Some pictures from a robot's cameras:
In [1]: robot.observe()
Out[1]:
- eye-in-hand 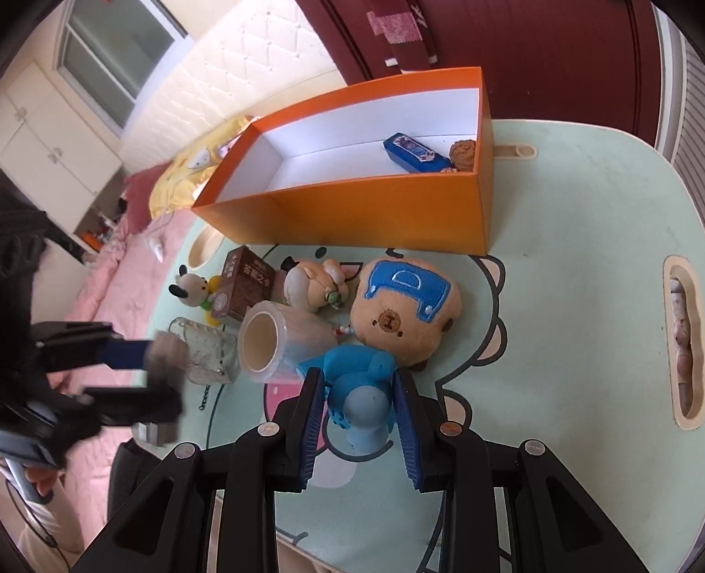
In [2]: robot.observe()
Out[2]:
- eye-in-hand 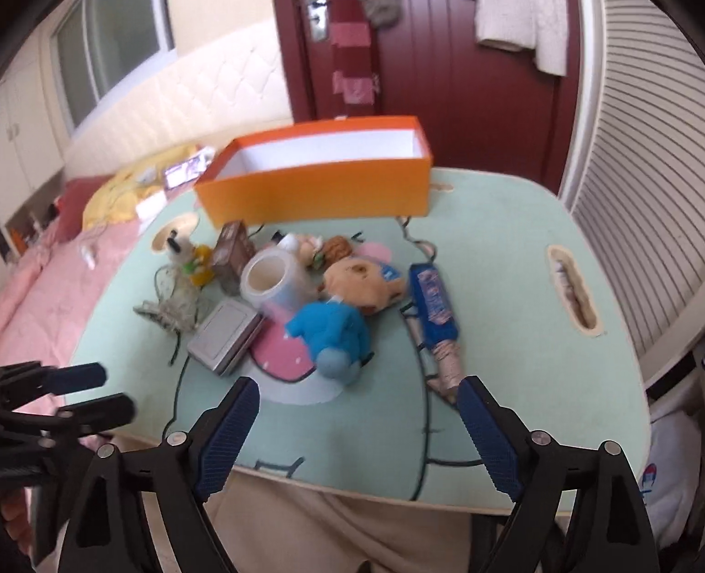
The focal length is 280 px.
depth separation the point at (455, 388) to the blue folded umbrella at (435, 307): 1.1 in
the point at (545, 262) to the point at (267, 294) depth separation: 2.0 in
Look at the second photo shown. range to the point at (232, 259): 8.3 in
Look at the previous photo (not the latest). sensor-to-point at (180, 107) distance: 33.4 in
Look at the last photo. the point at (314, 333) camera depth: 6.5 in
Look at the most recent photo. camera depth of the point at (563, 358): 6.3 in
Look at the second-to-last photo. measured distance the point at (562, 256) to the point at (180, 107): 52.6 in
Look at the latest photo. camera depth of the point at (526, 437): 2.5 in
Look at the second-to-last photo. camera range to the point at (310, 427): 3.3 in
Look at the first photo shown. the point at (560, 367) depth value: 4.3 in
